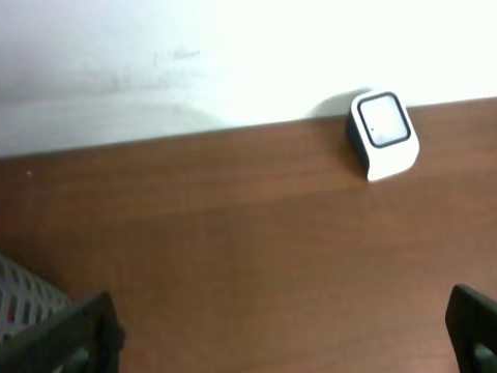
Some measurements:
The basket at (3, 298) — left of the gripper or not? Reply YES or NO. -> YES
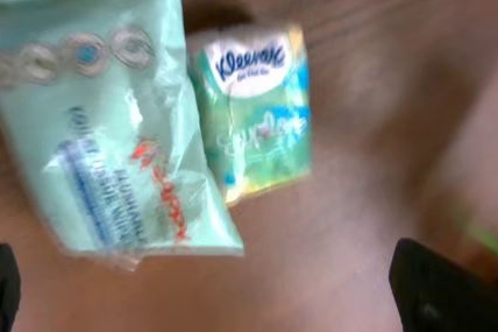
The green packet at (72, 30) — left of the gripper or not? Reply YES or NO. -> YES
